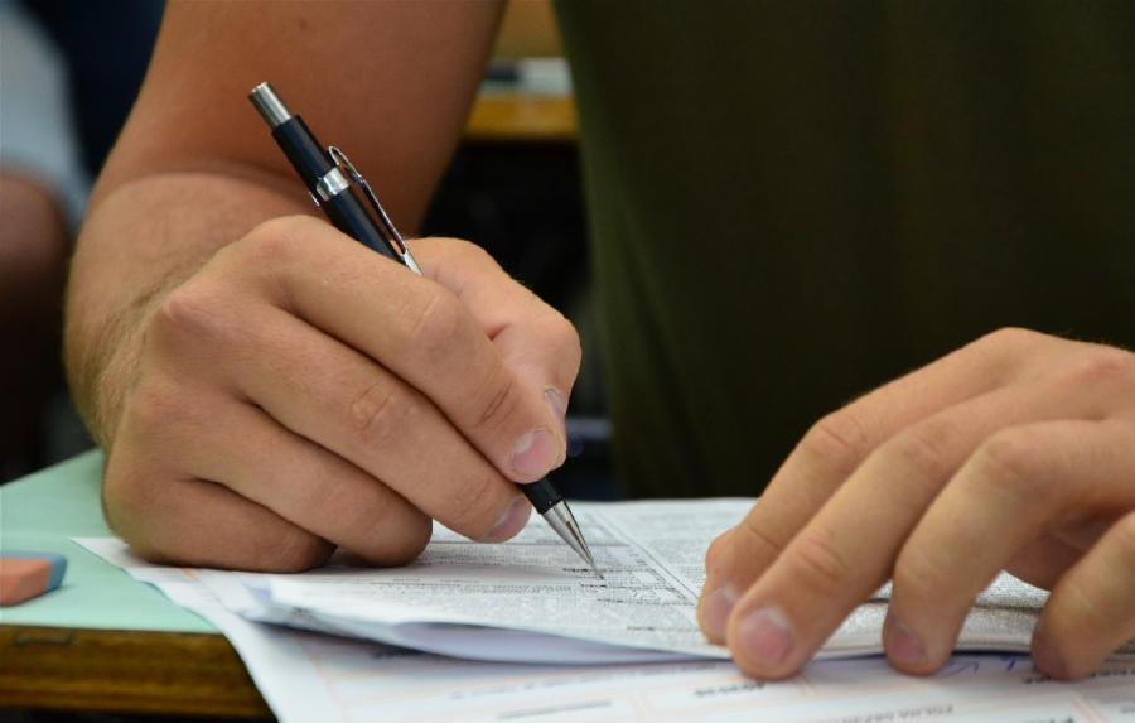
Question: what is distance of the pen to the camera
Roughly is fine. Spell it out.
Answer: forty-two centimetres

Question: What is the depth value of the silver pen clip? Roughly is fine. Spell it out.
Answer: forty-three centimetres

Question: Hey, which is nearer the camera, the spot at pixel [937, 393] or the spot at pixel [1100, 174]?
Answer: the spot at pixel [937, 393]

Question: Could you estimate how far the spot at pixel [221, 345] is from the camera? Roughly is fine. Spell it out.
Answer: forty centimetres

